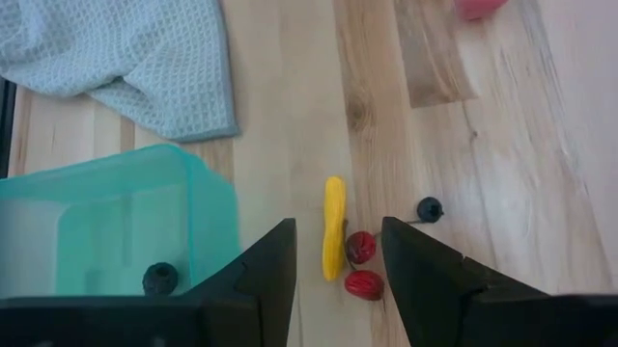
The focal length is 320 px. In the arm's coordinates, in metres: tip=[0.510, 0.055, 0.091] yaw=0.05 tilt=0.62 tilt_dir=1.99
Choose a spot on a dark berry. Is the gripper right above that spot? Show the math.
Dark berry: at (431, 208)
Where the gripper would land: (361, 234)
Error right in the picture ≈ 0.041 m
Error up in the picture ≈ 0.015 m
Picture right, in the arm's axes = (cos(yaw), sin(yaw)) = (cos(0.05), sin(0.05)) = (0.999, 0.050)
Picture up, in the arm's axes = (-sin(yaw), cos(yaw)) = (-0.050, 0.999)
Move = error right × picture right + error up × picture up = 0.041 × (0.999, 0.050) + 0.015 × (-0.050, 0.999) = (0.040, 0.017) m
New position = tip + move = (0.510, 0.055) + (0.040, 0.017) = (0.550, 0.072) m
Distance to move = √(0.040² + 0.017²) = 0.043 m
Lined up (within 0.02 m)? 0.043 ≥ 0.02, so no
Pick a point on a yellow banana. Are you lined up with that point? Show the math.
Yellow banana: at (332, 226)
Where the gripper would land: (361, 234)
Error right in the picture ≈ -0.019 m
Error up in the picture ≈ 0.005 m
Picture right, in the arm's axes = (cos(yaw), sin(yaw)) = (cos(0.05), sin(0.05)) = (0.999, 0.050)
Picture up, in the arm's axes = (-sin(yaw), cos(yaw)) = (-0.050, 0.999)
Move = error right × picture right + error up × picture up = -0.019 × (0.999, 0.050) + 0.005 × (-0.050, 0.999) = (-0.019, 0.004) m
New position = tip + move = (0.510, 0.055) + (-0.019, 0.004) = (0.491, 0.059) m
Distance to move = √((-0.019)² + 0.004²) = 0.019 m
Lined up (within 0.02 m)? 0.019 < 0.02, so yes
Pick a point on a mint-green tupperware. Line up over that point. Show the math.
Mint-green tupperware: at (106, 226)
Where the gripper would land: (361, 234)
Error right in the picture ≈ -0.206 m
Error up in the picture ≈ 0.006 m
Picture right, in the arm's axes = (cos(yaw), sin(yaw)) = (cos(0.05), sin(0.05)) = (0.999, 0.050)
Picture up, in the arm's axes = (-sin(yaw), cos(yaw)) = (-0.050, 0.999)
Move = error right × picture right + error up × picture up = -0.206 × (0.999, 0.050) + 0.006 × (-0.050, 0.999) = (-0.206, -0.004) m
New position = tip + move = (0.510, 0.055) + (-0.206, -0.004) = (0.304, 0.051) m
Distance to move = √((-0.206)² + (-0.004)²) = 0.206 m
Lined up before moving (within 0.02 m)? 0.206 ≥ 0.02, so no
